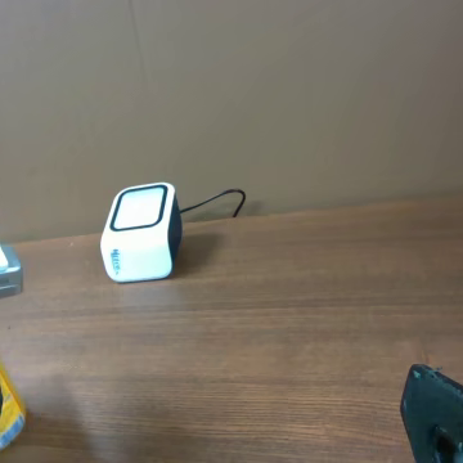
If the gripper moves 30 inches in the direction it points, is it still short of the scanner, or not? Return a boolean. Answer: false
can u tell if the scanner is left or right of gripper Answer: left
